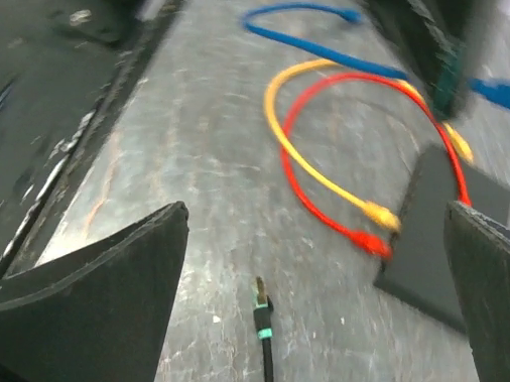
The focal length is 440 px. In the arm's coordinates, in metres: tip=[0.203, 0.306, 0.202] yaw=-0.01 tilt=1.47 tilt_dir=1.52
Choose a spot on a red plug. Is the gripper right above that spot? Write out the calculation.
Red plug: pixel (369, 242)
Going straight down, the gripper lands at: (220, 328)
Offset right in the image ≈ 0.111 m
Offset up in the image ≈ 0.073 m
Image right, in the arm's axes = (cos(yaw), sin(yaw)) = (cos(-0.01), sin(-0.01)) = (1.000, -0.010)
Image up, in the arm's axes = (-sin(yaw), cos(yaw)) = (0.010, 1.000)
Move = offset right × image right + offset up × image up = 0.111 × (1.000, -0.010) + 0.073 × (0.010, 1.000) = (0.112, 0.072) m
New position = tip + move = (0.203, 0.306) + (0.112, 0.072) = (0.315, 0.378) m
Length of the move = √(0.112² + 0.072²) = 0.133 m
Lined up (within 0.02 m)? 0.133 ≥ 0.02, so no
